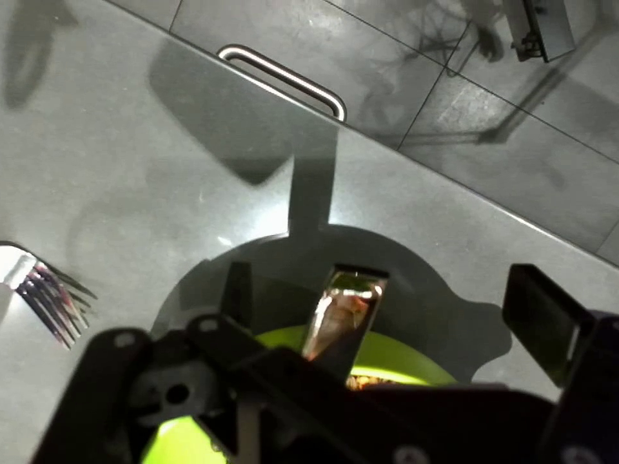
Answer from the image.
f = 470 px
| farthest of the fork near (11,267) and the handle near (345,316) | the fork |
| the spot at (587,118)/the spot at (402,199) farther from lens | the spot at (587,118) |
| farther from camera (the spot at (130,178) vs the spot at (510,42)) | the spot at (510,42) |
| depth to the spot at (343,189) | 10.1 inches |
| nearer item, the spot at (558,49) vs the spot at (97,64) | the spot at (97,64) |
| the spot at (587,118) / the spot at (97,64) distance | 49.2 inches |
